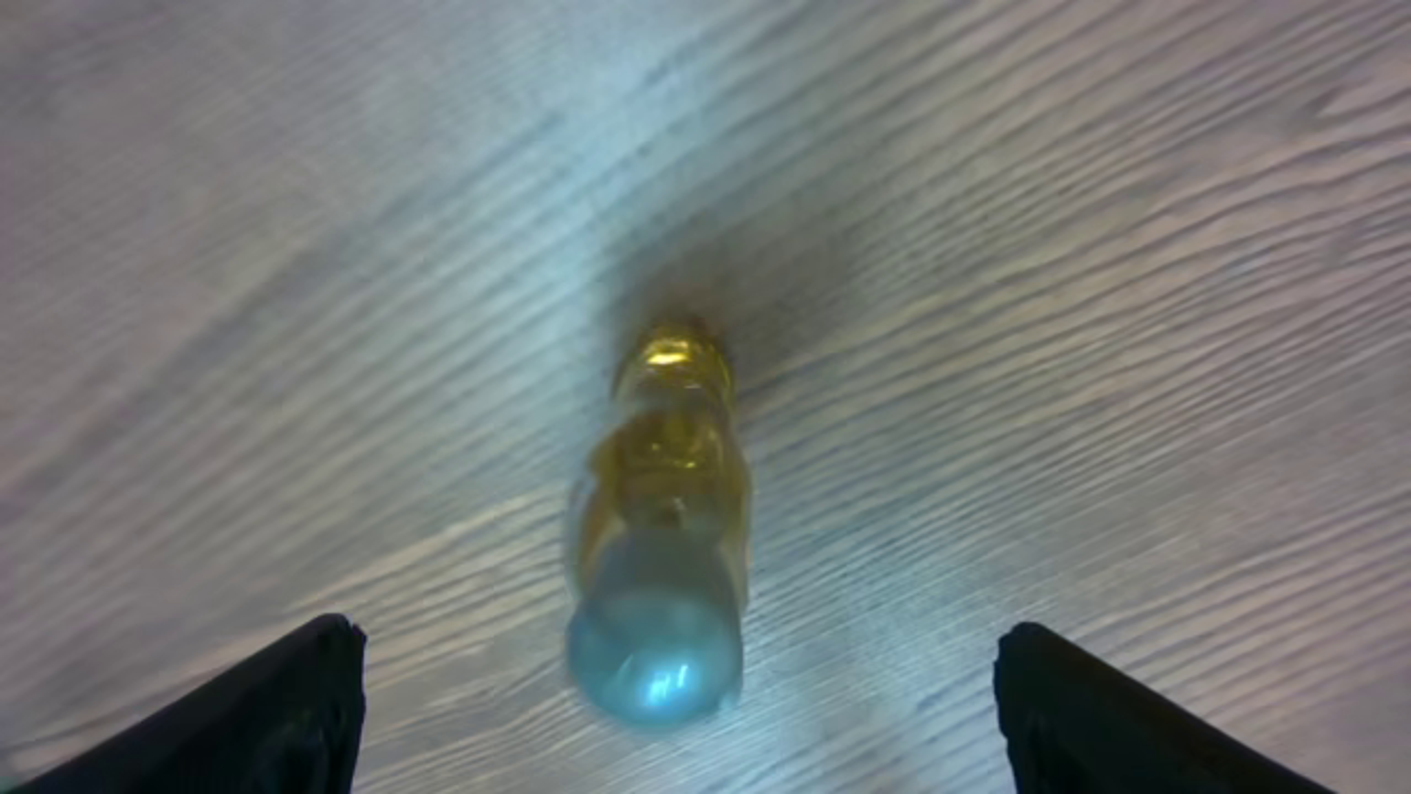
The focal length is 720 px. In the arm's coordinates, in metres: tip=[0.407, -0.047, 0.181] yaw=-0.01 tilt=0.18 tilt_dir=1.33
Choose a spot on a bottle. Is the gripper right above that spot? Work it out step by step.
Bottle: at (658, 550)
Going straight down, the gripper lands at: (690, 513)
Gap right in the image ≈ -0.006 m
Gap up in the image ≈ -0.004 m
Image right, in the arm's axes = (cos(yaw), sin(yaw)) = (cos(-0.01), sin(-0.01)) = (1.000, -0.010)
Image up, in the arm's axes = (-sin(yaw), cos(yaw)) = (0.010, 1.000)
Move = gap right × image right + gap up × image up = -0.006 × (1.000, -0.010) + (-0.004) × (0.010, 1.000) = (-0.006, -0.004) m
Goal = tip + move = (0.407, -0.047) + (-0.006, -0.004) = (0.401, -0.051) m
Length of the move = √((-0.006)² + (-0.004)²) = 0.007 m
Lined up (within 0.02 m)? 0.007 < 0.02, so yes
